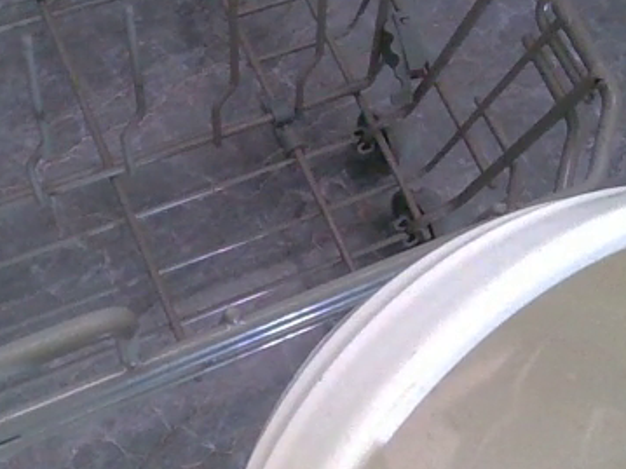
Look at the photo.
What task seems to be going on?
Possibly loading or unloading a dishwasher rack.
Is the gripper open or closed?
Can't tell; no gripper fingers are clearly visible.
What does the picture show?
A wire dishwasher rack with upright prongs over a grey marbled surface, with a large pale round-edged object in the lower right corner.
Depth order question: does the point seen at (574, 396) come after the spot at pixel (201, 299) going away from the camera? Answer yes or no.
No
